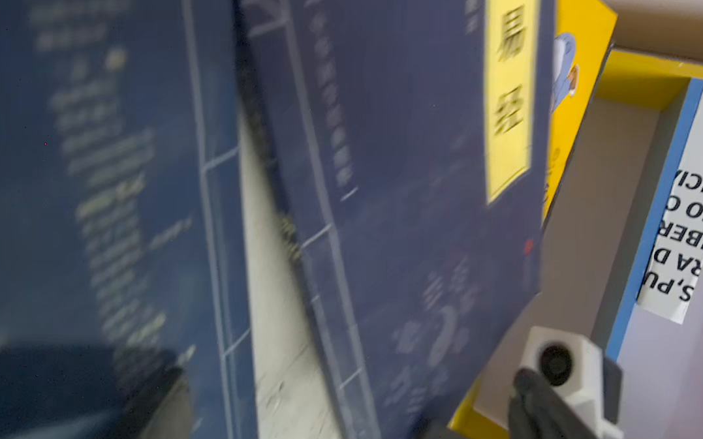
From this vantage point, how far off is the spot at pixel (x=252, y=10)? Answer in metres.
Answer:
The camera is 0.080 metres from the spot at pixel (x=252, y=10).
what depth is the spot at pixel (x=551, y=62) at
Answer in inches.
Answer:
Somewhere near 6.7 inches.
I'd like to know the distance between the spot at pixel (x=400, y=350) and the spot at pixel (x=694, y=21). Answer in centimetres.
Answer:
The distance is about 52.7 centimetres.
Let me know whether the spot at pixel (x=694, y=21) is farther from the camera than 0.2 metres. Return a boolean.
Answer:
True
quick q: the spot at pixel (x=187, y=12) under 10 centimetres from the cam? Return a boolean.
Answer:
True
